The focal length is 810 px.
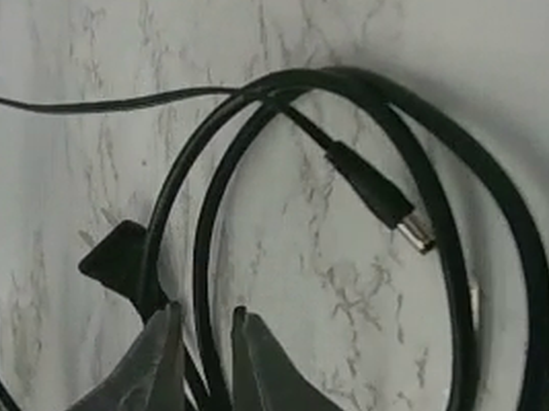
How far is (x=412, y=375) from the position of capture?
201mm

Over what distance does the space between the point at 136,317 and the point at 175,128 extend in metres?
0.08

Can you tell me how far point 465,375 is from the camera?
0.597 feet

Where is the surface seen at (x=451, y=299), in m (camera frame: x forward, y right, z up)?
(0.184, 0.040, -0.021)

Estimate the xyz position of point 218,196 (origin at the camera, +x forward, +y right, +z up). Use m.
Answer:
(0.264, -0.019, 0.003)

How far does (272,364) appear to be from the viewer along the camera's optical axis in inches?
4.45

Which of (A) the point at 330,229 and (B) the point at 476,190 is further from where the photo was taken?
(A) the point at 330,229

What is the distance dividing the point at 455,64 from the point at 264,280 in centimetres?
9.3

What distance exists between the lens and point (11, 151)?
451mm

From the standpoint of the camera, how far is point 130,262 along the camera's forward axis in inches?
11.97

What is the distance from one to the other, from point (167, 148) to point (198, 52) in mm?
40

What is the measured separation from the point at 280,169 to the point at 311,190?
0.054 ft

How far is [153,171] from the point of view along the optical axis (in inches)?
12.32

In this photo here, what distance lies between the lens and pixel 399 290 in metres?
0.20

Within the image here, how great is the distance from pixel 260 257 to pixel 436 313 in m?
0.07

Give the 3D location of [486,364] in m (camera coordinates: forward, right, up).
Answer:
(0.183, 0.047, -0.036)

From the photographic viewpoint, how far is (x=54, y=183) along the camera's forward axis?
39.7 cm

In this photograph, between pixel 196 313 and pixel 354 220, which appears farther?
pixel 196 313

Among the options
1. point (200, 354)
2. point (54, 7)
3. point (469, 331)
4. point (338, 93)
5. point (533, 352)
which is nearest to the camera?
point (533, 352)

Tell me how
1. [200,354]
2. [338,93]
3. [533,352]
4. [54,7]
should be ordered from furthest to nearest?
[54,7], [200,354], [338,93], [533,352]

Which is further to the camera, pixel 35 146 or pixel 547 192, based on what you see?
pixel 35 146

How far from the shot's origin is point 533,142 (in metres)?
0.17

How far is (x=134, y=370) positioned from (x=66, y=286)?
284 millimetres
